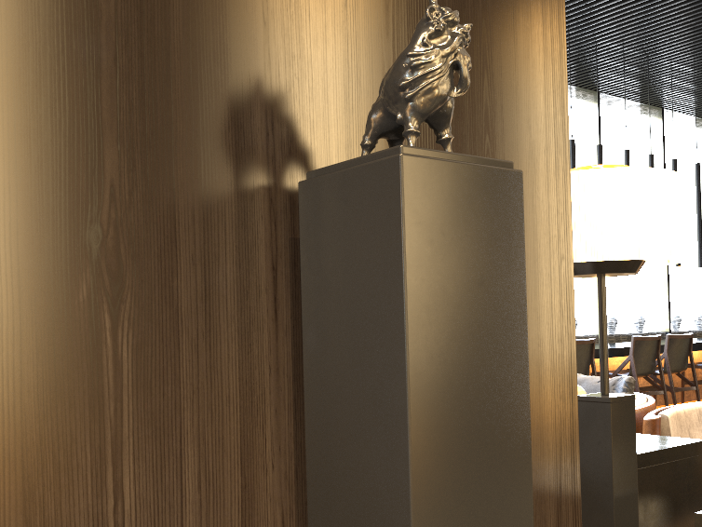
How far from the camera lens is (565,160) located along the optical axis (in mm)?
1756

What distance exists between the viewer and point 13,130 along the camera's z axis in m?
1.07

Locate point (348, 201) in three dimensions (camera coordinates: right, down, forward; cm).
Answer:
(0, -9, 116)

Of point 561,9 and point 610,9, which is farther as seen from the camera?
point 610,9

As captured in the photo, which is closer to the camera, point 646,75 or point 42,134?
point 42,134

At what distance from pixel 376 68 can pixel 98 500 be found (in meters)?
0.84

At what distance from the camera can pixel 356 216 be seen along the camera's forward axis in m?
1.15

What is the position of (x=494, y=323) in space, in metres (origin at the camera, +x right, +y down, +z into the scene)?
(0.20, 0.09, 1.16)

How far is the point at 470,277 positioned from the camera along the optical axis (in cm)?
114

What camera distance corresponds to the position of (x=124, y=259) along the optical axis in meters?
1.14

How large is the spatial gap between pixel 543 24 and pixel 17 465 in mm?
1318

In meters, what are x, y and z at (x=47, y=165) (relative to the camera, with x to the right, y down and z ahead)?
(-0.40, -0.13, 1.09)

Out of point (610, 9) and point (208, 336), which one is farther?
point (610, 9)

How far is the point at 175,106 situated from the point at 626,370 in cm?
764

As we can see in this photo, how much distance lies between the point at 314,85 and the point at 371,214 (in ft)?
1.12

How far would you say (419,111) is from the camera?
118cm

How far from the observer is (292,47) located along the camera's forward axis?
1345mm

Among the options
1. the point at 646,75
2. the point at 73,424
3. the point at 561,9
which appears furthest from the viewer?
the point at 646,75

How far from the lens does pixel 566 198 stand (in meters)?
1.75

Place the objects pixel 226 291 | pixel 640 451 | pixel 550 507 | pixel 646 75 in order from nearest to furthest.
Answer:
pixel 226 291 → pixel 550 507 → pixel 640 451 → pixel 646 75

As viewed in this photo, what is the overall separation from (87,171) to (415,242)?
450mm

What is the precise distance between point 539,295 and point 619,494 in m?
0.60

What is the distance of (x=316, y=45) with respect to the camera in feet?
4.51
